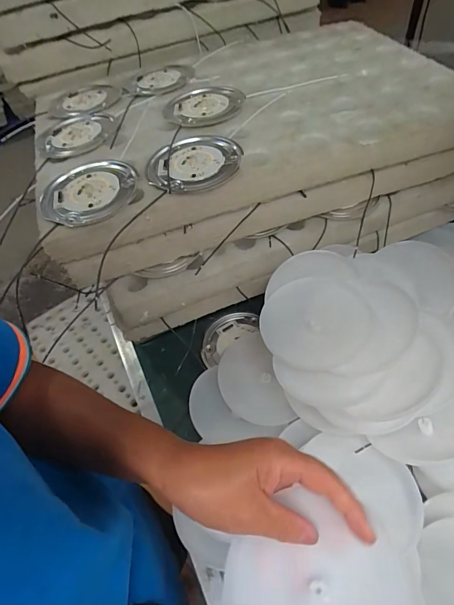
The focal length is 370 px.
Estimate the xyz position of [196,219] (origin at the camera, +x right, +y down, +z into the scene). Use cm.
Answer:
(-3.3, -9.0, 39.8)

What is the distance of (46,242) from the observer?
1.196 feet

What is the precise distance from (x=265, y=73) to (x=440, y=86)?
23.7 centimetres

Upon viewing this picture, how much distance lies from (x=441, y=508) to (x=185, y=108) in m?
0.521

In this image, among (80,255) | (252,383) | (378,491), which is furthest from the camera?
(252,383)

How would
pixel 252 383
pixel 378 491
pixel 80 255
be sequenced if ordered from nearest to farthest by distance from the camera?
pixel 378 491 → pixel 80 255 → pixel 252 383

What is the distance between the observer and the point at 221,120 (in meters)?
0.451

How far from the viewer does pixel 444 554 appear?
319 millimetres

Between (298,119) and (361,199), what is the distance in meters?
0.125

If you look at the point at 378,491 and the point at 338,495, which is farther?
the point at 378,491

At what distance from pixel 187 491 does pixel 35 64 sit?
26.67 inches

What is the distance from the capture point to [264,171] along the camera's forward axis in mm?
379

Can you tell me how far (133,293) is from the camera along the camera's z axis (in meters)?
0.407

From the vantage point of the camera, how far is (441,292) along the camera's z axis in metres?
0.393

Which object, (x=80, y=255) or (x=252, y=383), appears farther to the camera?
(x=252, y=383)

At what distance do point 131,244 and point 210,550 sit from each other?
12.08 inches

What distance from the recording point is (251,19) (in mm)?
649

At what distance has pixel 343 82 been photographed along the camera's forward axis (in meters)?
0.508

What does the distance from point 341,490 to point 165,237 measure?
0.291 meters

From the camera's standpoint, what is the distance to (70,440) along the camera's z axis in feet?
0.877

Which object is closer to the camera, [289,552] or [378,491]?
[289,552]

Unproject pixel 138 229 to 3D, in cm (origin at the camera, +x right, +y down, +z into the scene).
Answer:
(-9.2, -7.6, 38.2)

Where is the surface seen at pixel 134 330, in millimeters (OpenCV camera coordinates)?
(-112, 34, 442)
